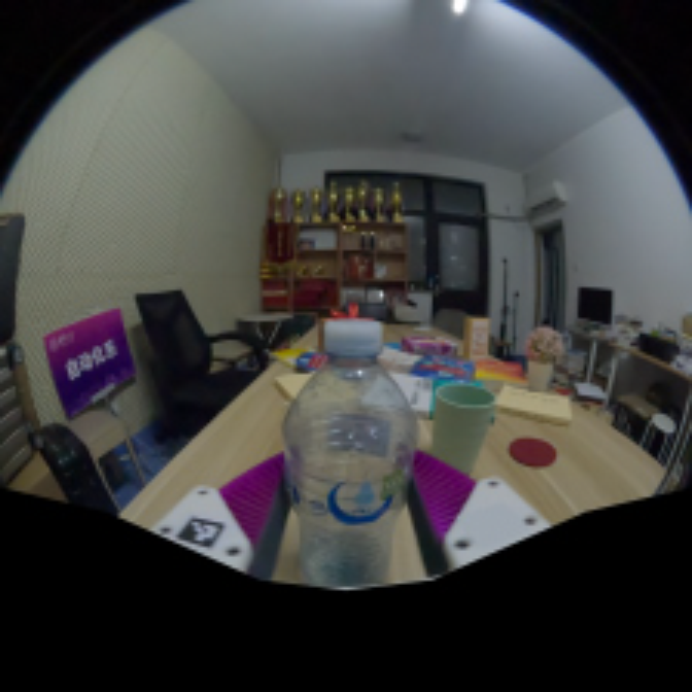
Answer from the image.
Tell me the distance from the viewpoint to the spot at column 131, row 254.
about 113 cm

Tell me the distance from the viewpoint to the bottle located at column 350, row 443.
about 10 cm

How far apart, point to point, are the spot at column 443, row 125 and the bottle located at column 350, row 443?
about 354 cm

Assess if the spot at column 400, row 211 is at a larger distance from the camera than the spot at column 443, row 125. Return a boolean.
true

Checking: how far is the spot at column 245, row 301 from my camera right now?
about 294 cm

